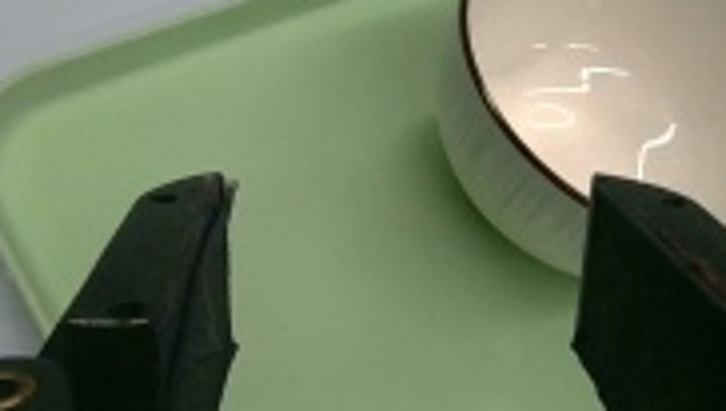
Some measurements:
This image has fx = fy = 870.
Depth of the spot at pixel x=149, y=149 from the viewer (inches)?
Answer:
10.4 inches
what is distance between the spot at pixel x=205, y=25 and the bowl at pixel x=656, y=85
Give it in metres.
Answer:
0.152 metres
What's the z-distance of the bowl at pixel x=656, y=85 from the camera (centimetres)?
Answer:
29.5 centimetres
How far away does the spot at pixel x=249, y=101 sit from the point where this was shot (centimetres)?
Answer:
28.3 centimetres
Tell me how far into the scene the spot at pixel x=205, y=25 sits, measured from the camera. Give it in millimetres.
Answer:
284 millimetres
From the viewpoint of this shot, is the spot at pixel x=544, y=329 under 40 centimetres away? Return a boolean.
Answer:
true
